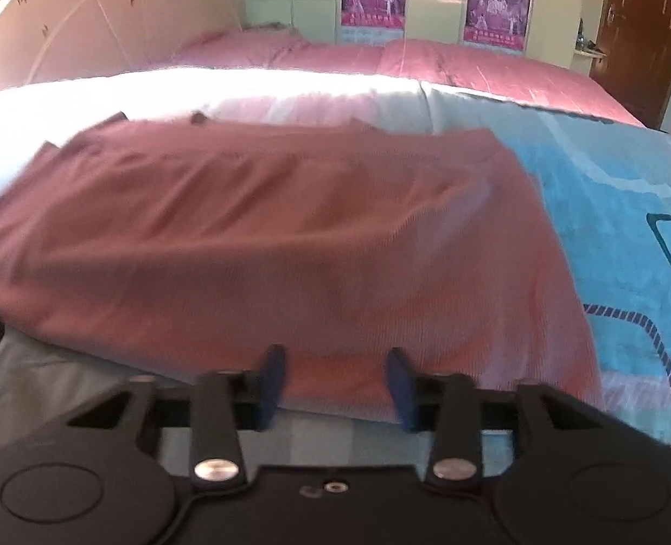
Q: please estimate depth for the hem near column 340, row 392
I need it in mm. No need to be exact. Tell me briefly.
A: Approximately 191 millimeters.
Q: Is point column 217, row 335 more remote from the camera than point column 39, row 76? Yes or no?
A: No
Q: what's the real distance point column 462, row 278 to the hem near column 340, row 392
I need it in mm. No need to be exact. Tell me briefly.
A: About 111 millimeters apart.
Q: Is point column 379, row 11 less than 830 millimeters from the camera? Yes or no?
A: No
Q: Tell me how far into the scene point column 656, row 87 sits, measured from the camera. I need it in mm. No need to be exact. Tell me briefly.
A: 2190 millimeters.
